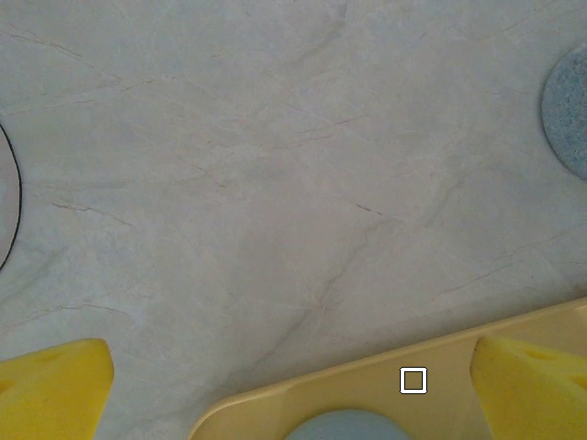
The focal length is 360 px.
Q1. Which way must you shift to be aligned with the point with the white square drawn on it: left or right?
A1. Right.

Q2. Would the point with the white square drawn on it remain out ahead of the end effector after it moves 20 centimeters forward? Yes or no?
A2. No.

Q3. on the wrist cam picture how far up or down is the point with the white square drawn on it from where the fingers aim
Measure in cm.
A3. 11.4 centimeters down.

